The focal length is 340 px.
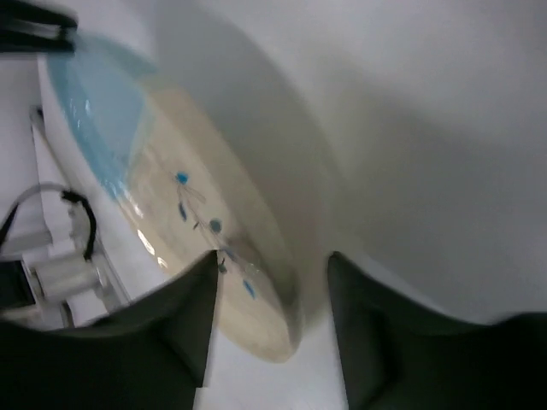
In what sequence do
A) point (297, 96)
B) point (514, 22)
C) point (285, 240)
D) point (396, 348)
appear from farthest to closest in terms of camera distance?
1. point (285, 240)
2. point (297, 96)
3. point (514, 22)
4. point (396, 348)

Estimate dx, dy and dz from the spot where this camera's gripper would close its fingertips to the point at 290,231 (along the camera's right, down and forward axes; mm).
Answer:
(8, -10, 32)

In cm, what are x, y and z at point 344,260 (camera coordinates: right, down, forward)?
(2.5, 2.0, 12.7)

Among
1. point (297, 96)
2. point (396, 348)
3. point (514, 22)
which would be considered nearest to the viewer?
point (396, 348)

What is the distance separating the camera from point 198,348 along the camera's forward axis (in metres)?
0.103

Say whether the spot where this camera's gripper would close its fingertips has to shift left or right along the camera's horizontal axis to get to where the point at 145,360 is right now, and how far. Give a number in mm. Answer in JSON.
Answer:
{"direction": "left", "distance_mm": 22}

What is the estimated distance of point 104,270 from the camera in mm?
478

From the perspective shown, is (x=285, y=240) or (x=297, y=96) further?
(x=285, y=240)

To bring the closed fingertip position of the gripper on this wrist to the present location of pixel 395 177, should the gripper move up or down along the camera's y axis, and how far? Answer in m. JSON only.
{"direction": "up", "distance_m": 0.034}

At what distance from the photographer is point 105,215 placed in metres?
0.420

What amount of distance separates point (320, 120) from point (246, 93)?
0.052 metres

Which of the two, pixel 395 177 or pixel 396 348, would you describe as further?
pixel 395 177

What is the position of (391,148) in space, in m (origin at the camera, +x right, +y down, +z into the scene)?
(0.042, -0.023, 0.128)

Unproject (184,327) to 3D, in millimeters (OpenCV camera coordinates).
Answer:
(-25, 30, 86)

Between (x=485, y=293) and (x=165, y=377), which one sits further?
(x=485, y=293)

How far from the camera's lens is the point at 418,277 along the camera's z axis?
0.436 ft

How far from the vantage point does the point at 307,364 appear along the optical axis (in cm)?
19.8

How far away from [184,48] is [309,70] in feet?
0.342

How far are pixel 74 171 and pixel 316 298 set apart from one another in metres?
0.433

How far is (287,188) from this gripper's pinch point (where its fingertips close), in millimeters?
41

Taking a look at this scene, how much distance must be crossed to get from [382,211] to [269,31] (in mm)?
98

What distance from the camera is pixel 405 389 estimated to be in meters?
0.061

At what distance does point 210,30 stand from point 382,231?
0.470ft

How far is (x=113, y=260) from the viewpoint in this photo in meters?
0.449

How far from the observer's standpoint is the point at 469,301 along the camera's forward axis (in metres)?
0.121

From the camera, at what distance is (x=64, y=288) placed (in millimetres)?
461

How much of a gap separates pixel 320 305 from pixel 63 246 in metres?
0.676
